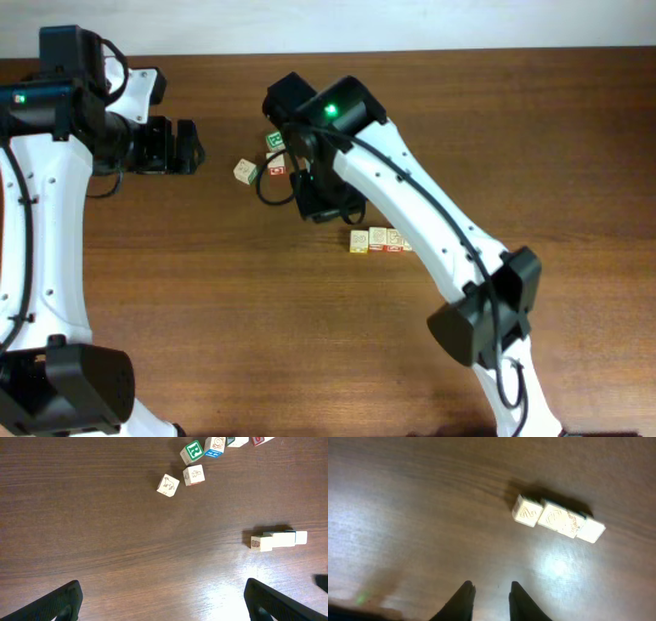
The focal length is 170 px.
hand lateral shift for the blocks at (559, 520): Right 91 mm
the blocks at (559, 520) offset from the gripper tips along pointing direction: 134 mm
